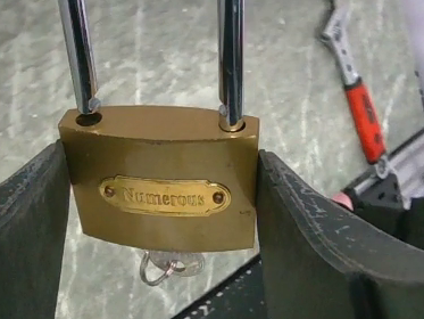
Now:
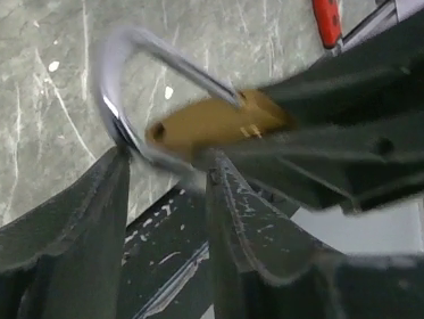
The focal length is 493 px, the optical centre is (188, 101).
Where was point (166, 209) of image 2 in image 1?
[203, 309]
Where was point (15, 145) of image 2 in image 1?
[75, 244]
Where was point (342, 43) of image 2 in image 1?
[387, 159]
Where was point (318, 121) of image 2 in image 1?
hidden
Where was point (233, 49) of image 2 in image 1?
hidden
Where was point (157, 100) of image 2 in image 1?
hidden
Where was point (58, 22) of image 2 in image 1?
hidden
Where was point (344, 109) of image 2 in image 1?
hidden
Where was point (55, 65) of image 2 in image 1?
hidden
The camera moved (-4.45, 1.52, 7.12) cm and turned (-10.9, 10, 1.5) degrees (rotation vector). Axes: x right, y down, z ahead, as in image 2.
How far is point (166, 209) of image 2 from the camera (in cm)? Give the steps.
In image 1: (203, 309)
Lens distortion: small
Corrected for the turn = (203, 309) rotated by (10.9, -10, -1.5) degrees = (122, 207)
Parallax in x = 122 - 166 = -44 px
Pixels from centre = 122 - 188 = -66 px
Depth = (focal length * move right - pixels from centre * move ahead) / parallax = (493 * (-4.45) - (-66) * 7.12) / (-44) = (-2193.85 - (-469.92)) / (-44) = -1723.93 / (-44) = 39.2 cm
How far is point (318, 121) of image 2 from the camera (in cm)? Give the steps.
In image 1: hidden, so can't triangulate
Depth ≈ 23.5 cm
